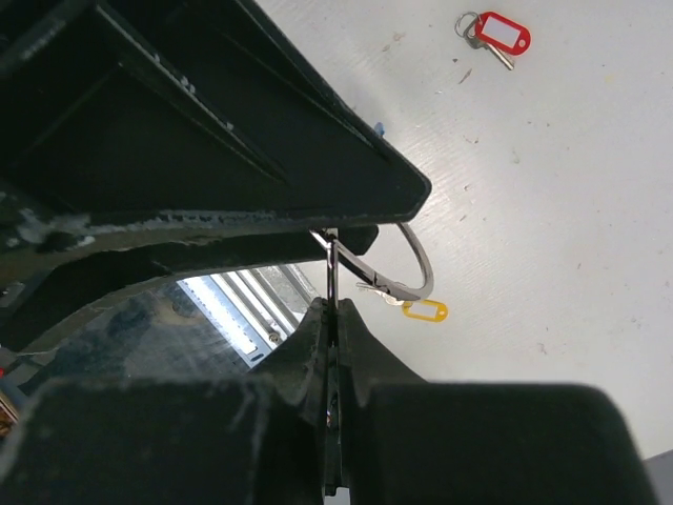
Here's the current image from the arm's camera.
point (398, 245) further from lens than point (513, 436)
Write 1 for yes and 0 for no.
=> 1
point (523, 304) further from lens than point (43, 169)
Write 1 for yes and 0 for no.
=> 1
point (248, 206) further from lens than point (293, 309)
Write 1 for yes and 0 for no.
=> 0
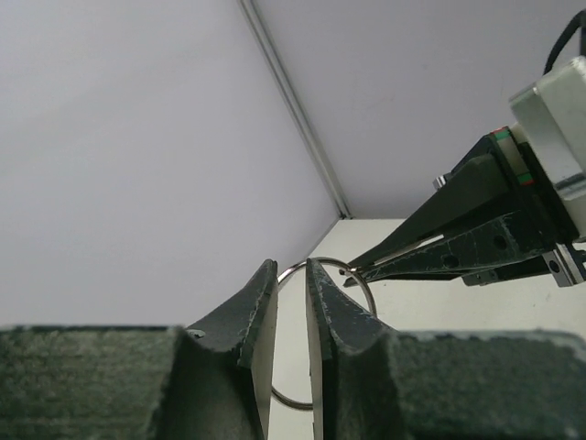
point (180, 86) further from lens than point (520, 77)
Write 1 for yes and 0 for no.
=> 1
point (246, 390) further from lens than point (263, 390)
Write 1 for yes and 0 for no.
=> 0
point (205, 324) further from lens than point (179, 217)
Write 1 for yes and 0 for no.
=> 0
